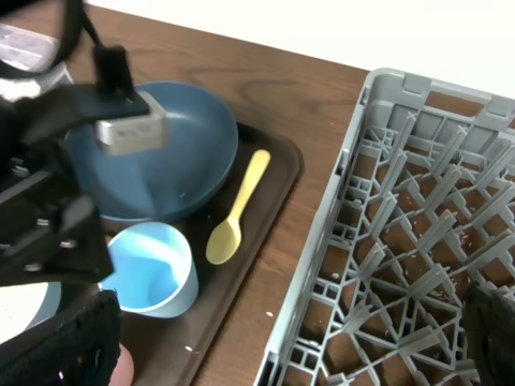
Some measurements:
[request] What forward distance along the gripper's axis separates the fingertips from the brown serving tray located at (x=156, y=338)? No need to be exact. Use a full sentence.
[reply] To be level with the brown serving tray located at (x=156, y=338), the gripper must still advance 17 cm.
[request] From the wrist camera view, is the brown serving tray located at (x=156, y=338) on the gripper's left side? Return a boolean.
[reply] true
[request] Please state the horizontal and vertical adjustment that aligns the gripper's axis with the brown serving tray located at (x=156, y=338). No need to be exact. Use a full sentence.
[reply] It's 13 cm to the left and 20 cm down in the gripper's frame.
